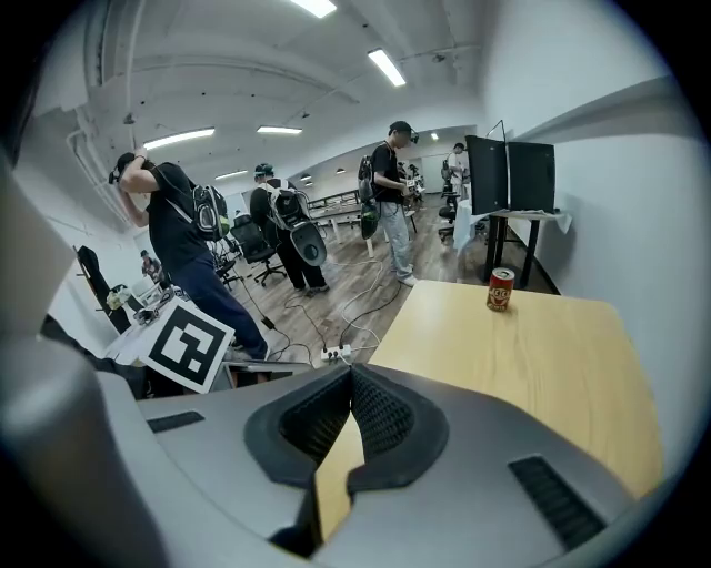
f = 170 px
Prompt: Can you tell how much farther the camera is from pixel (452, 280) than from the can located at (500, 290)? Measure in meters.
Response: 1.30 m behind.

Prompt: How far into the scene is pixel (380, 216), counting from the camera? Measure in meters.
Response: Roughly 1.59 m.

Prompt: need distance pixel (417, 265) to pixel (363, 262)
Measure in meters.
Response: I'd say 0.79 m.

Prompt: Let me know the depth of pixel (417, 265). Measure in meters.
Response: Somewhere near 2.02 m.

